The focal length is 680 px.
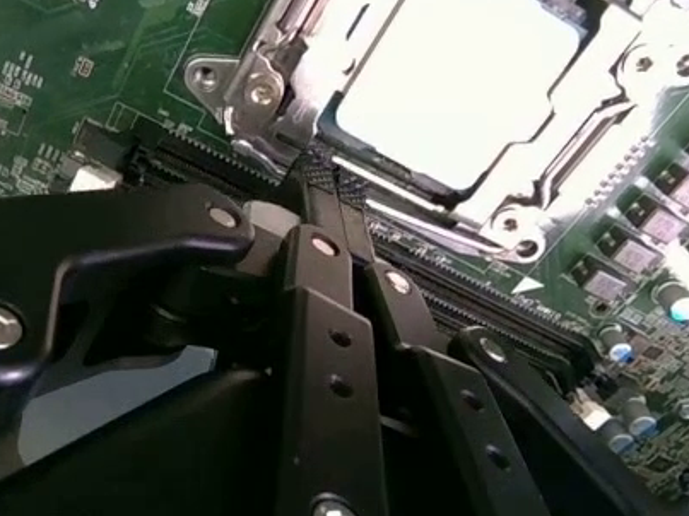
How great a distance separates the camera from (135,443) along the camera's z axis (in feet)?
0.227

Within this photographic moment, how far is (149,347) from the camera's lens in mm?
105

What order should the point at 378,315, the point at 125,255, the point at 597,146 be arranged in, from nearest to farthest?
the point at 125,255 → the point at 378,315 → the point at 597,146

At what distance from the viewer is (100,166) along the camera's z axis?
14.5 centimetres

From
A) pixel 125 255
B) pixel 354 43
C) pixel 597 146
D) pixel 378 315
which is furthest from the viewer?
pixel 597 146

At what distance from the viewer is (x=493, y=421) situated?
93mm

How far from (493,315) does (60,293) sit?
0.136 meters

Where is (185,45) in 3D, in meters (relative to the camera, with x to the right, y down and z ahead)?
(-0.035, -0.048, 0.147)

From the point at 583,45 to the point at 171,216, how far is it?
98 mm

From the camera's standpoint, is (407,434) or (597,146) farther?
(597,146)

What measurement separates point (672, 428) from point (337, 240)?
15.8cm

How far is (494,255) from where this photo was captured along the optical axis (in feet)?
0.601

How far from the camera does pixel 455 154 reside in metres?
0.159

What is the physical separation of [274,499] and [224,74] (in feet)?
0.363

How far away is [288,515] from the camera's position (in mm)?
62

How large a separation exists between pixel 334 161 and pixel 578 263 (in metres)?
0.075

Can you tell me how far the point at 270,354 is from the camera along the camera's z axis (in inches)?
3.67

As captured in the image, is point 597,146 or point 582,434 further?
point 597,146

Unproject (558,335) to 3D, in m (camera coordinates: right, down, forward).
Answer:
(0.059, 0.022, 0.197)

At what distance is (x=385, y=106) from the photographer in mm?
151

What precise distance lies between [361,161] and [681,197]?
0.078 metres

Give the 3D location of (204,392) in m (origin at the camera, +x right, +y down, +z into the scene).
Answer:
(-0.017, 0.016, 0.082)

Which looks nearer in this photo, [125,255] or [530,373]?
[125,255]
